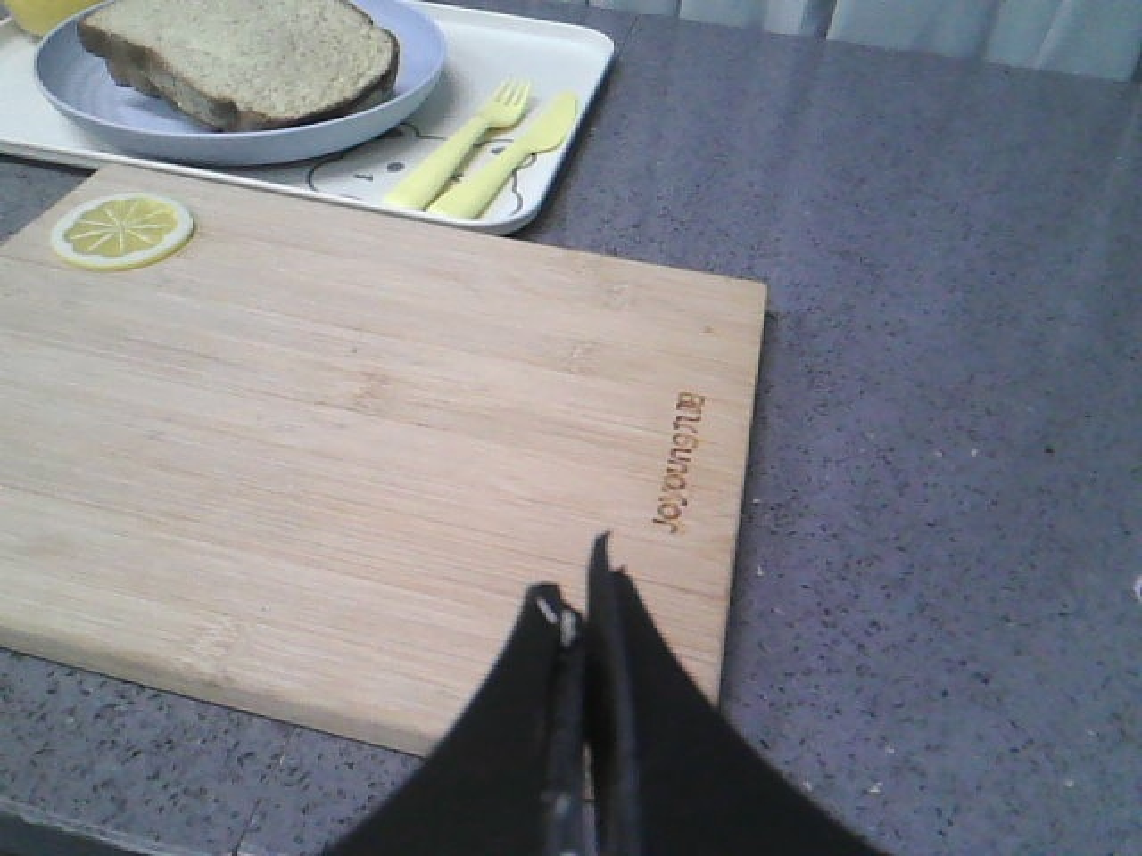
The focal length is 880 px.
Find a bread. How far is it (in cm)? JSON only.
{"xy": [239, 63], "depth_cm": 45.8}
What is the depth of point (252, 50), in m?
0.463
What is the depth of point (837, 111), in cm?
58.4
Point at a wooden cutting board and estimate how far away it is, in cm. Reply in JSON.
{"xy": [304, 446], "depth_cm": 31.4}
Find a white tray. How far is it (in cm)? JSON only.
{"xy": [493, 45], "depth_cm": 61.4}
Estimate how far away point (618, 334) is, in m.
0.370
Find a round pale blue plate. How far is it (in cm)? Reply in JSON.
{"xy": [161, 141], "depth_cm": 44.4}
